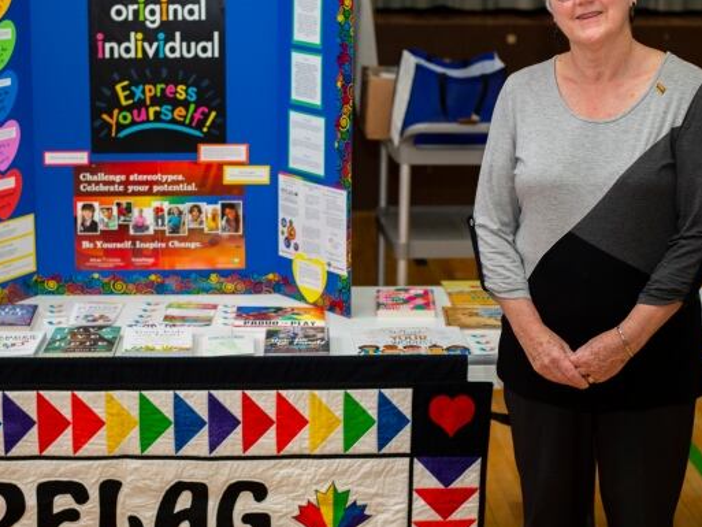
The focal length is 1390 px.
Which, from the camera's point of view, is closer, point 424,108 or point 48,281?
point 48,281

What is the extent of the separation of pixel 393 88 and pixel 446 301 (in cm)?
233

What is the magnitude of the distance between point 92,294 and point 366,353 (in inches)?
28.9

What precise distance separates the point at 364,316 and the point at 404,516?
47cm

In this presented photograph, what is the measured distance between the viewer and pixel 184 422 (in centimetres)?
276

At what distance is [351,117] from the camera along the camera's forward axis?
2.95 metres

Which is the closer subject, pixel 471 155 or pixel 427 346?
pixel 427 346

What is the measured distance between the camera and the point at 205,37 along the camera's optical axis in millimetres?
3002

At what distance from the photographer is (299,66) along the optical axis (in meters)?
2.97

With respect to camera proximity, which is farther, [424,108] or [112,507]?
[424,108]

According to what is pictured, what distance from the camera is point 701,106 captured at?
2.34 meters

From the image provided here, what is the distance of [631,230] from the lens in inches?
93.0

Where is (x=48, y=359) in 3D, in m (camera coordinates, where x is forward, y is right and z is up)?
(2.73, -0.60, -0.19)

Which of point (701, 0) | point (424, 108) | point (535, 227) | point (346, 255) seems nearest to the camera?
point (535, 227)

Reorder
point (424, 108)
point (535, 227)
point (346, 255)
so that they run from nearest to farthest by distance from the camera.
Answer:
point (535, 227), point (346, 255), point (424, 108)

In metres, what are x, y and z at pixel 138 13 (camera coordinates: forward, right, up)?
(2.98, -0.46, 0.54)

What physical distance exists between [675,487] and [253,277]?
3.63 ft

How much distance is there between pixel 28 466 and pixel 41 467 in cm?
3

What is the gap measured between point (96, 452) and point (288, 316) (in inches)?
20.1

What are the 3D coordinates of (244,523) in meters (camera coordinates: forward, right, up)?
(2.81, -0.22, -0.53)

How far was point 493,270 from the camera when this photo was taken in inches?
97.4

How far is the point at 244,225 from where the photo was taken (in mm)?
3109

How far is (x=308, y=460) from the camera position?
278 cm
